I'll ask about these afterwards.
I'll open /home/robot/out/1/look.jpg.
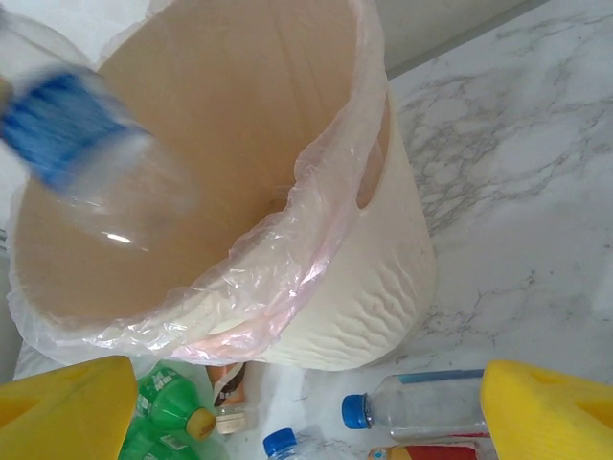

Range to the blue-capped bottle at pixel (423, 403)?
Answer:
35.2 centimeters
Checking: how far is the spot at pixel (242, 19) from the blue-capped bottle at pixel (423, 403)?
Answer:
37.0 centimeters
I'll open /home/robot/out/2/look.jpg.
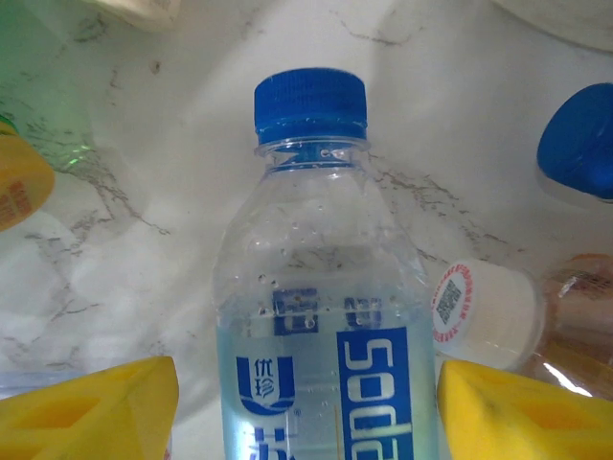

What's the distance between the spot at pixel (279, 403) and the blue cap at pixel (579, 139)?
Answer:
11.2 centimeters
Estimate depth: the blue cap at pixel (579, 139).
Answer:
11.0 centimeters
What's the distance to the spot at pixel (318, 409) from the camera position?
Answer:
8.1 centimeters
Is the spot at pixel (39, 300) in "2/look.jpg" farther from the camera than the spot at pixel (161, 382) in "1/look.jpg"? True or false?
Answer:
false
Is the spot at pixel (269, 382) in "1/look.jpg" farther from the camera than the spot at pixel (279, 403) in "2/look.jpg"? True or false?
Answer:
true
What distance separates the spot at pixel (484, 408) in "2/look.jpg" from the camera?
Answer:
7.1 centimeters
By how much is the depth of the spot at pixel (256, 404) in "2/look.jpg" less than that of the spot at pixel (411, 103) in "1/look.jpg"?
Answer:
44.5 centimeters
